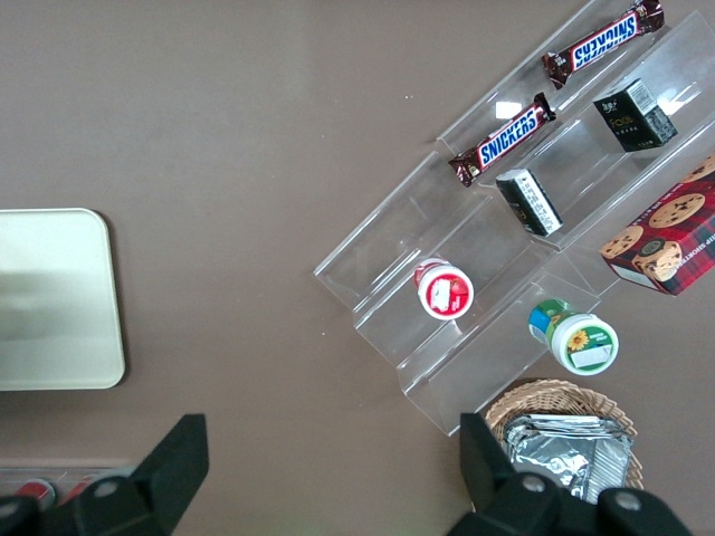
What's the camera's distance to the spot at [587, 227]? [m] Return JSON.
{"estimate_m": 0.460}

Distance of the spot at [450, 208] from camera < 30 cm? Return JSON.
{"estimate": false}

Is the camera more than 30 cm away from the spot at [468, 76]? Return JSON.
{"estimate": true}

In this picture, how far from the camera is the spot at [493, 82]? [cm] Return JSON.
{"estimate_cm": 57.0}

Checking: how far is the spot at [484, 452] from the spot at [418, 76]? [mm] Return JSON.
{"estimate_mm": 542}

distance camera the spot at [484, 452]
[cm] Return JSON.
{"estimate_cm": 11.4}

